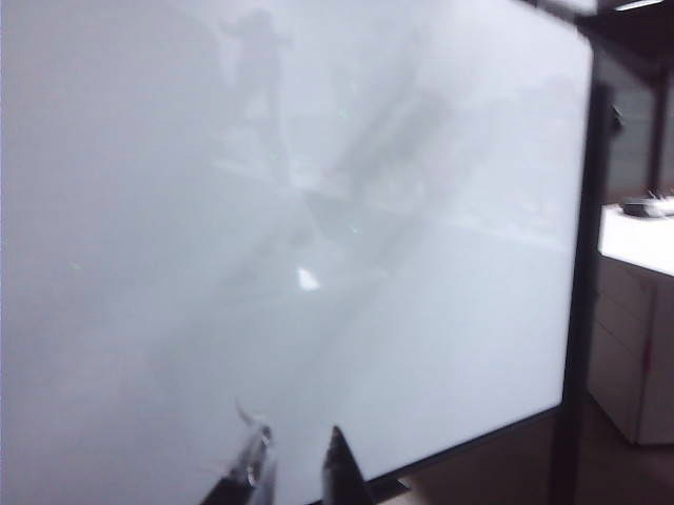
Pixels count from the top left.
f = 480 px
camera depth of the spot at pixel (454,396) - 25.9 inches.
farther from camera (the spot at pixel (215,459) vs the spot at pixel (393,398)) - The spot at pixel (393,398).
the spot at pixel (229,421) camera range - 19.9 inches.
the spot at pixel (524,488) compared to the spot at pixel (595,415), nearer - The spot at pixel (524,488).
